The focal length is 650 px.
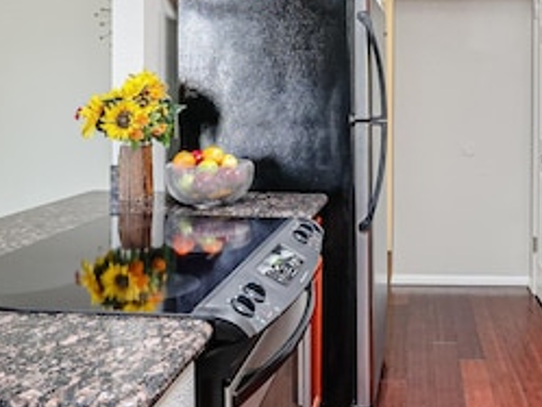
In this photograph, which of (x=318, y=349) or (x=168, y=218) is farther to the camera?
(x=318, y=349)

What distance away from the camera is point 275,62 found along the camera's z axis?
2.41m

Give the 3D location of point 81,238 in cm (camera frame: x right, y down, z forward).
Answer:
(-44, 7, 170)

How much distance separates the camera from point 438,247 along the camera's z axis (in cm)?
426

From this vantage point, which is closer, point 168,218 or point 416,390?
point 168,218

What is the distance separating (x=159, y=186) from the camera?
2.53 meters

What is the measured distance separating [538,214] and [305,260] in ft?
9.08

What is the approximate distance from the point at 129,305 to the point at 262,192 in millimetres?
1334

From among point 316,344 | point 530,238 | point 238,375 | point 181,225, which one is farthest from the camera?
point 530,238

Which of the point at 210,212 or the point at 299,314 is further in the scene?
the point at 210,212

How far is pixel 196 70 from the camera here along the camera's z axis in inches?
97.9

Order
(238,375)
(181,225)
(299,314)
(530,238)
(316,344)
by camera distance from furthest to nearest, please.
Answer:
(530,238) > (316,344) > (181,225) > (299,314) > (238,375)

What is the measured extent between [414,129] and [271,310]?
3.21 metres

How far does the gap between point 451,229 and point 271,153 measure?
2.17m

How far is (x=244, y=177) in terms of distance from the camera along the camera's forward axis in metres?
2.12

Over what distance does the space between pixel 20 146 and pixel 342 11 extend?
3024mm

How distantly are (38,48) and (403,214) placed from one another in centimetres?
266

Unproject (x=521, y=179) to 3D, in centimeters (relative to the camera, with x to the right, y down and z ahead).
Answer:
(165, -15, 407)

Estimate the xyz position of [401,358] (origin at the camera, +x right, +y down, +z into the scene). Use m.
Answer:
(0.64, 0.73, 3.17)

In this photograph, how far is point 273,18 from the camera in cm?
238

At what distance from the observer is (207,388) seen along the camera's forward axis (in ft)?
3.45

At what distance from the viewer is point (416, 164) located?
421cm

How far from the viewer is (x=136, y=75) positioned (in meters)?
2.21
